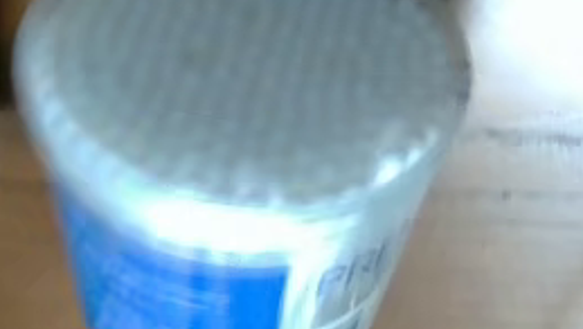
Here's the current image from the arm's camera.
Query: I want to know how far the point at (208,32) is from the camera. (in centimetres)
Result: Depth: 12.7 centimetres.
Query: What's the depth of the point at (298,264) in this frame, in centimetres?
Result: It's 12.2 centimetres away.
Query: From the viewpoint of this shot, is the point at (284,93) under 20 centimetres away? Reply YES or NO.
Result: YES.
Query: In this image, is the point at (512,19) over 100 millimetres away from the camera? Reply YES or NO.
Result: YES.
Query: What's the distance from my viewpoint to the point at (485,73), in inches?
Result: I'd say 6.7 inches.
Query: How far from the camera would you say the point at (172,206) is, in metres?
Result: 0.113 metres from the camera.
